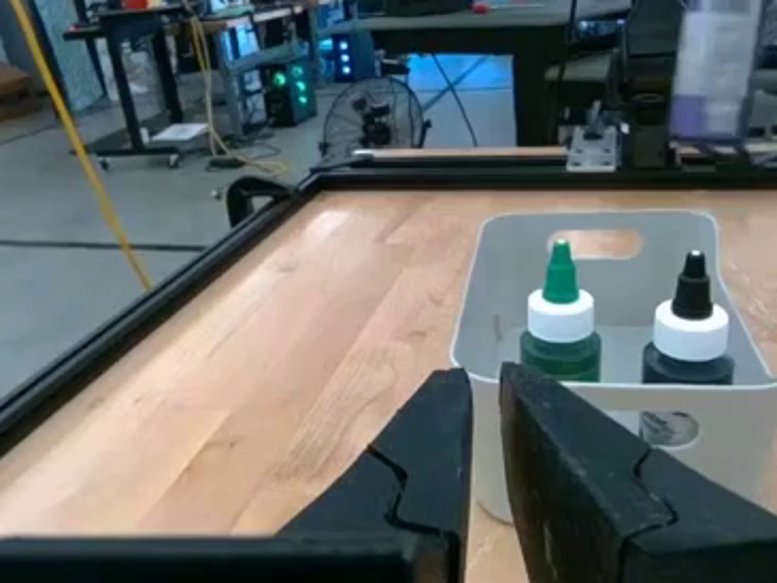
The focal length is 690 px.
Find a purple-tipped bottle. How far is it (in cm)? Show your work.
Position in the image: (722, 20)
Edge pixels: (692, 2), (763, 14)
Size in pixels = √((763 - 692)² + (14 - 2)²) = 72 px
Actual size ≈ 3.0 cm
Distance from the camera = focal length × actual size / size in pixels = 690 × 3.0 / 72 = 28.8 cm
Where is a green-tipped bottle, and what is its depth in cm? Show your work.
Position in the image: (563, 343)
Edge pixels: (528, 311), (592, 311)
Size in pixels = 592 - 528 = 64 px
Actual size ≈ 2.6 cm
Distance from the camera = focal length × actual size / size in pixels = 690 × 2.6 / 64 = 28.0 cm
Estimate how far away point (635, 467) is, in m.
0.071
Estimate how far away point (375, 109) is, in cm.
353.2
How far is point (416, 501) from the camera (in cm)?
6.4
